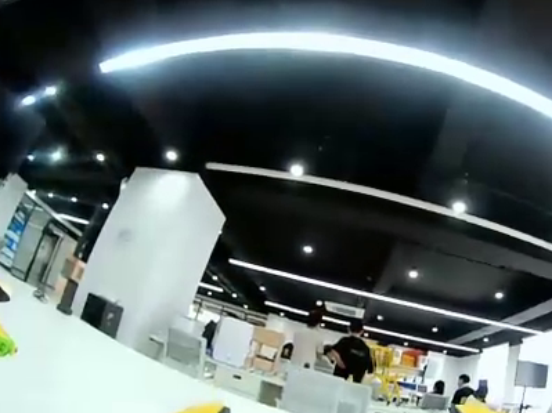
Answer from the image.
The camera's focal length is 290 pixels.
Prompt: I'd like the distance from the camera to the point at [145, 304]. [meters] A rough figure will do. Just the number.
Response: 2.6

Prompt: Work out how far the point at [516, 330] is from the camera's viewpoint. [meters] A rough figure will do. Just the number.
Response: 3.9

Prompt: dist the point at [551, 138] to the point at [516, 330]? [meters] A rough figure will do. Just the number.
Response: 4.6

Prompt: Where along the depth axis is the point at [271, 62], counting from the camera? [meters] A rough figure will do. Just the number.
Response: 2.3

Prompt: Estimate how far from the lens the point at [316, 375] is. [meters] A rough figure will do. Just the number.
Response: 1.3

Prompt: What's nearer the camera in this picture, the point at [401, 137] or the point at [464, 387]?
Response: point at [401, 137]

